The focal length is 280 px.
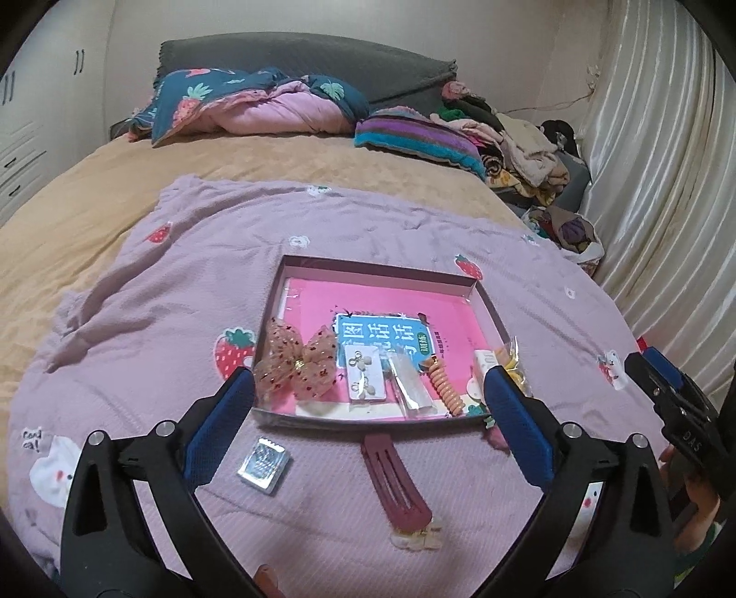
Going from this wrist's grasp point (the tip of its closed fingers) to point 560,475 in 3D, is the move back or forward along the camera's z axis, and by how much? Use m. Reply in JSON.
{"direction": "back", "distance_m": 0.083}

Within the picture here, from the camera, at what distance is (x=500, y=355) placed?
0.322 meters

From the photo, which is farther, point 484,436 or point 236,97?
point 236,97

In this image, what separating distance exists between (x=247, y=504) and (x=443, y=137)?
4.294 feet

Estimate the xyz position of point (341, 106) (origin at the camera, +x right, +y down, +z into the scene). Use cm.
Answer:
(-11.4, -81.3, 103.6)

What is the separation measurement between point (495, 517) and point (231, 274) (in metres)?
0.432

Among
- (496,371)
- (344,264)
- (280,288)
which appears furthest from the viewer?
(344,264)

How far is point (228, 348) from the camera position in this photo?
28.1cm

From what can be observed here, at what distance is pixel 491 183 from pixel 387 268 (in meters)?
1.443

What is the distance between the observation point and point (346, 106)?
1.044m

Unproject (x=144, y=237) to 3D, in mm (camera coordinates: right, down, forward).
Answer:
(-369, -92, 355)

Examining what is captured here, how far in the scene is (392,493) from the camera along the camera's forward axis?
0.205 m

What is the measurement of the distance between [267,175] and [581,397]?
83.9 centimetres

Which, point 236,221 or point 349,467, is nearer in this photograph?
point 349,467

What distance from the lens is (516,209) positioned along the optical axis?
157.4 cm

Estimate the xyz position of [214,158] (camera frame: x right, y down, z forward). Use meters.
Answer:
(-0.493, -0.433, 0.742)

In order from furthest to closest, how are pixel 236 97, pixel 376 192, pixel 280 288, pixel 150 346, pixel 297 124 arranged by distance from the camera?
1. pixel 297 124
2. pixel 236 97
3. pixel 376 192
4. pixel 280 288
5. pixel 150 346

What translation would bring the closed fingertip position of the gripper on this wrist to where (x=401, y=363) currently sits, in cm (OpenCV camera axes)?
(3.8, 4.3, 17.3)

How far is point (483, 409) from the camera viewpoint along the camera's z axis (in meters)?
0.292

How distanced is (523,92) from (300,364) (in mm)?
2560

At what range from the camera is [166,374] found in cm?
23.7

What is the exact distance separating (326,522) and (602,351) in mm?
541

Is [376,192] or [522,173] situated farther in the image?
[522,173]

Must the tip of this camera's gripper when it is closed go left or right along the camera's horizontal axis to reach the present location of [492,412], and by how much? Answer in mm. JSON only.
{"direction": "right", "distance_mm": 52}

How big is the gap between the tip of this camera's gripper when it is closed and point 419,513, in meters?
0.162

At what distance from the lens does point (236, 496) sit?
0.173m

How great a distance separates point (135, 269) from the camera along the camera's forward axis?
0.992 ft
